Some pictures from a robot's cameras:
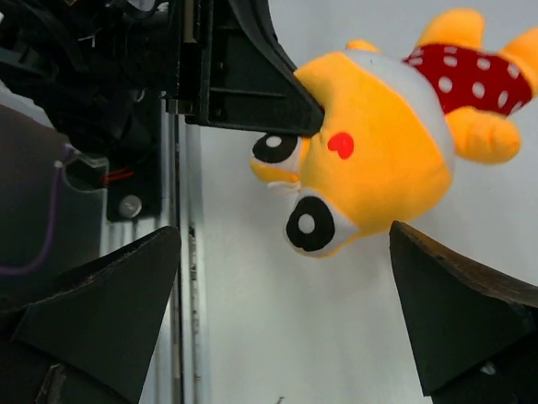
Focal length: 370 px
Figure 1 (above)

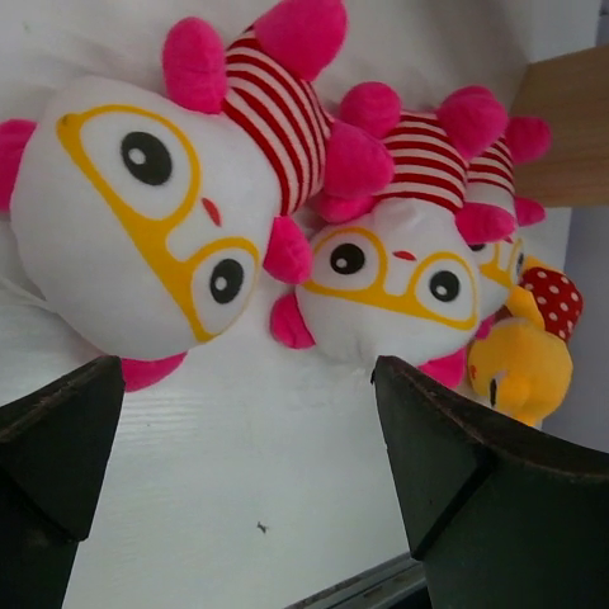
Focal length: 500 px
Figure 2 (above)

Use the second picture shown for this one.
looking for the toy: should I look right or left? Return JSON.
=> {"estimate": "left"}
